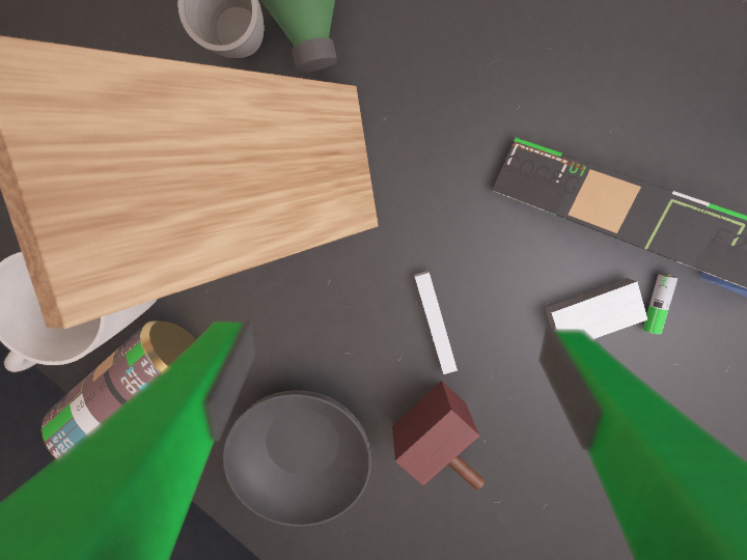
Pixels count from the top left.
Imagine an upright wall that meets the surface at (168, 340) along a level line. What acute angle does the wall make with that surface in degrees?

Roughly 0°.

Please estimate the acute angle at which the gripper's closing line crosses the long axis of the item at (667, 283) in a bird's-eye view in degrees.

Roughly 82°.

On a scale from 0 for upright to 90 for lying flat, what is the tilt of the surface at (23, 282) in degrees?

Roughly 3°.

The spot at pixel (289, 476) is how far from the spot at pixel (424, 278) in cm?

Roughly 23 cm.

